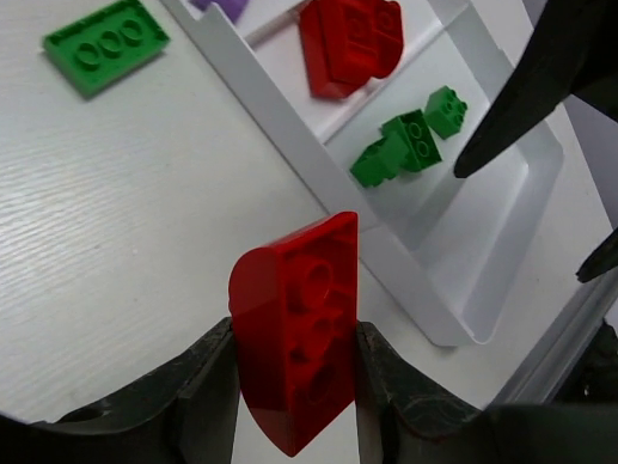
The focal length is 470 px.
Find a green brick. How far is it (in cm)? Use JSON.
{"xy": [97, 49], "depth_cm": 25.4}
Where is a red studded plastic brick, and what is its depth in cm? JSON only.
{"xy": [293, 285], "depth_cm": 11.3}
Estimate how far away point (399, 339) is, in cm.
36.9
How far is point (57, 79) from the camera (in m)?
0.250
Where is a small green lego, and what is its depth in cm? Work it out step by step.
Pixel: (445, 111)
Edge pixels: (429, 96), (461, 127)
Apparent span = sqrt((461 - 429)^2 + (127 - 96)^2) = 45 px
Physical span ≈ 4.1 cm
Distance = focal length * physical span / apparent span = 470 * 4.1 / 45 = 42.8 cm
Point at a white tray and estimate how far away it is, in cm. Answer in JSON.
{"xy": [445, 238], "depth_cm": 41.5}
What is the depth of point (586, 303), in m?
0.557
